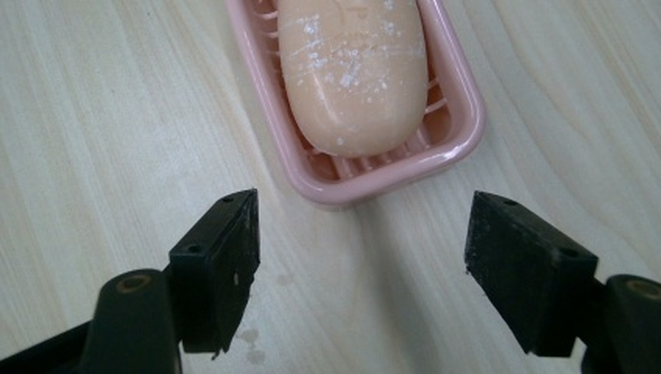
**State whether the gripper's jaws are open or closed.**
The jaws are open, with nothing held between them.

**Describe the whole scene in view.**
A pink dish with a slatted inside sits on a pale wood-grain surface, holding a peach-coloured bar of soap with white specks on it. Two black gripper fingers reach in from the lower left and lower right. The dish and soap are partly cut off by the top edge of the photo.

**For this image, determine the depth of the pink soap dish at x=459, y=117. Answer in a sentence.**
The pink soap dish at x=459, y=117 appears at a camera distance of 13.9 cm.

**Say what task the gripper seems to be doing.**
It seems to be approaching or moving away from the items ahead of it, though one photo can't show which.

